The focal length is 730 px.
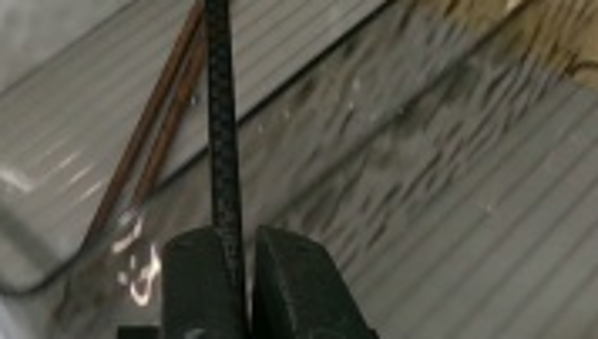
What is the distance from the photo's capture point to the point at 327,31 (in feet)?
1.159

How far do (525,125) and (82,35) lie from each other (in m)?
0.203

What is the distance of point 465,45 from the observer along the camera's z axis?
1.088 ft

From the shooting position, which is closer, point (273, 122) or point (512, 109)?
point (273, 122)

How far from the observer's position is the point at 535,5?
0.842 feet

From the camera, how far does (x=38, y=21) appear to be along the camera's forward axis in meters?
0.325

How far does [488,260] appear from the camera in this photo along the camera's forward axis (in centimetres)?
27.4

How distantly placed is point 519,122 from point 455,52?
0.039 metres

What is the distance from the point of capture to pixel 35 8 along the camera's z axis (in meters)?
0.321

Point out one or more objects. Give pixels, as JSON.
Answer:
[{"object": "black chopstick", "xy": [220, 65]}]

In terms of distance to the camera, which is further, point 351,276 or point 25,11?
point 25,11

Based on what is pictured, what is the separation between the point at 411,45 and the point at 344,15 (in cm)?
8.6

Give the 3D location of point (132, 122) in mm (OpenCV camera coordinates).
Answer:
(-73, -21, 315)

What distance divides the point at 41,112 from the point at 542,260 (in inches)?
8.36

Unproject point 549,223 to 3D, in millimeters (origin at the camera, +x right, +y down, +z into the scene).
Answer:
(89, 20, 286)

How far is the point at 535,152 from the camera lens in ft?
1.012

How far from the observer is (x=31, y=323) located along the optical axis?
0.184 m

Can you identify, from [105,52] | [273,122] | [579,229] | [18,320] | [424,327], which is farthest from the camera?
[105,52]
